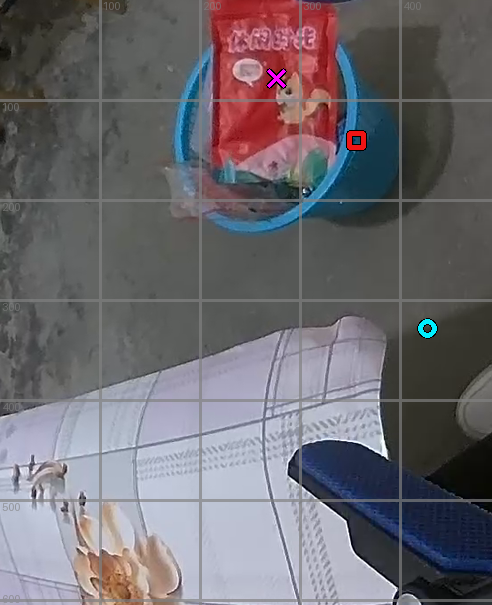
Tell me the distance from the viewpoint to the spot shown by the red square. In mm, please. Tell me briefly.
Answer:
The camera is 515 millimeters from the spot shown by the red square.
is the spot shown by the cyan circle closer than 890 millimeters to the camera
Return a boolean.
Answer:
true
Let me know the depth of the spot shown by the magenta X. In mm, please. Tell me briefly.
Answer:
538 millimeters, roughly.
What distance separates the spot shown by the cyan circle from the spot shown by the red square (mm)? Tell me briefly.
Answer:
Roughly 284 millimeters in a straight line.
